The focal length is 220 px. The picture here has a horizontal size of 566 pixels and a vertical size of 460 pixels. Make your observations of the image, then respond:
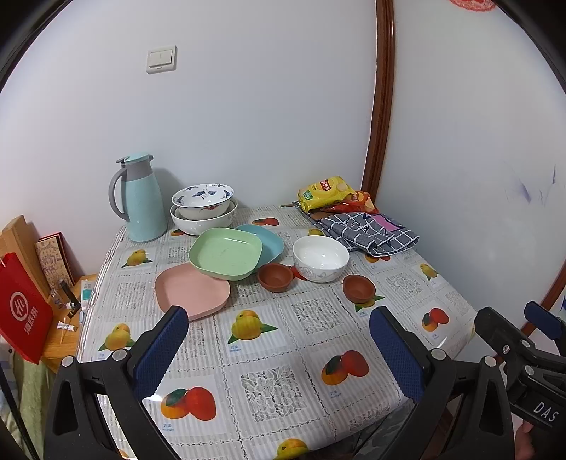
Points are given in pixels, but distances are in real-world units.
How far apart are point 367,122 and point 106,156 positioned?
0.968 meters

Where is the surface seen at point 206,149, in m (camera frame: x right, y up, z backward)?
(-0.228, 0.301, -0.603)

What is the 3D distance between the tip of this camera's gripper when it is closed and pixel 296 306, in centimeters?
28.4

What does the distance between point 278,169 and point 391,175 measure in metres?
0.460

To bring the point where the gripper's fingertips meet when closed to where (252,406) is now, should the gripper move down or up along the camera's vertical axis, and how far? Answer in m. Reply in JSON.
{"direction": "down", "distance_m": 0.186}

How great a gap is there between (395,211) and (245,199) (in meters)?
0.594

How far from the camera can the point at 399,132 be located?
665 millimetres

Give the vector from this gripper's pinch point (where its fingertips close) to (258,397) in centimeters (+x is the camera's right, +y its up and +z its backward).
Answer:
(-3.0, -17.8, -12.0)

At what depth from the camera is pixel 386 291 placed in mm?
443

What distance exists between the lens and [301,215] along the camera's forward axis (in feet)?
2.366

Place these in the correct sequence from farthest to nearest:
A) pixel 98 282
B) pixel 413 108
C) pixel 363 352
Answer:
pixel 413 108 > pixel 98 282 > pixel 363 352

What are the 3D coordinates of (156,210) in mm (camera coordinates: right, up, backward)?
(-340, 100, -528)

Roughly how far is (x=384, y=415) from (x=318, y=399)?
0.391 feet

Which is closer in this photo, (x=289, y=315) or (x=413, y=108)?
(x=289, y=315)

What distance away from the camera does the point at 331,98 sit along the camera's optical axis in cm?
63.8

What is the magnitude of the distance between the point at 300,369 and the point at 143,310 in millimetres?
307

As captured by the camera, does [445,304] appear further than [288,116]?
No

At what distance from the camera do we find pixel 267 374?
0.928 feet

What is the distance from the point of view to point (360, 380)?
0.906 feet

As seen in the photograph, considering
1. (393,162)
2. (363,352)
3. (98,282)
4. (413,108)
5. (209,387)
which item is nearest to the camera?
(209,387)

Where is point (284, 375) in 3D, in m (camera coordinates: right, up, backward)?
(0.007, -0.192, -0.283)

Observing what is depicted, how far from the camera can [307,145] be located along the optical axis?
717mm

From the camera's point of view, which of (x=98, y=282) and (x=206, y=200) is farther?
(x=206, y=200)

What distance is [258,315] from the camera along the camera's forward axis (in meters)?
0.378

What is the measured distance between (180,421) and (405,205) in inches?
35.74

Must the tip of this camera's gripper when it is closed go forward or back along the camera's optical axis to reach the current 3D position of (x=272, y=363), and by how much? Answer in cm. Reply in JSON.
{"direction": "forward", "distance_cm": 16.9}

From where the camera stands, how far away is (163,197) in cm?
62.5
